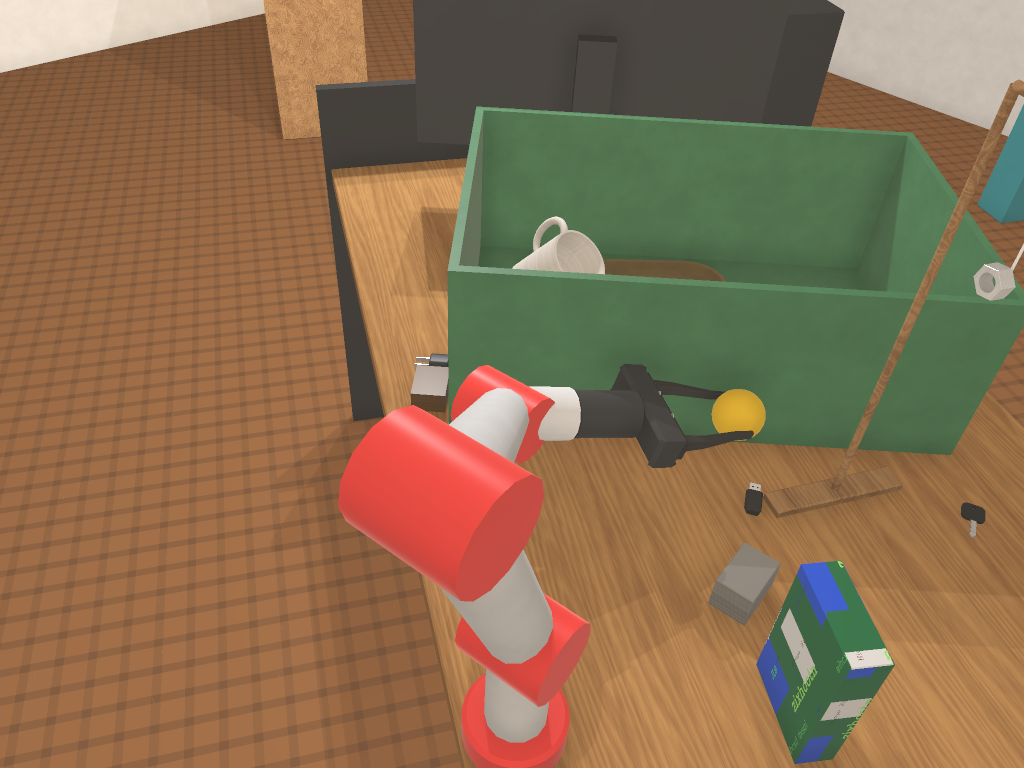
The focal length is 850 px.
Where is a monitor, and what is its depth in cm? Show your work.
Location: (593, 59)
Opposite edges: (415, 72), (773, 72)
Size in the image = 773 − 415 = 358 px
Real size ≈ 53.0 cm
Distance = focal length × real size / size in the image = 850 × 53.0 / 358 = 125.8 cm
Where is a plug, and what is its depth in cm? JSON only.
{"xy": [753, 499], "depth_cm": 93.1}
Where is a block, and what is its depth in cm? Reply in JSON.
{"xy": [430, 388], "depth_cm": 101.6}
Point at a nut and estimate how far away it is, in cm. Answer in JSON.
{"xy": [1001, 281], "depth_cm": 66.7}
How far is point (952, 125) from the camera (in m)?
3.18
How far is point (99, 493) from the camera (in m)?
1.68
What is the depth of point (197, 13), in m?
3.54
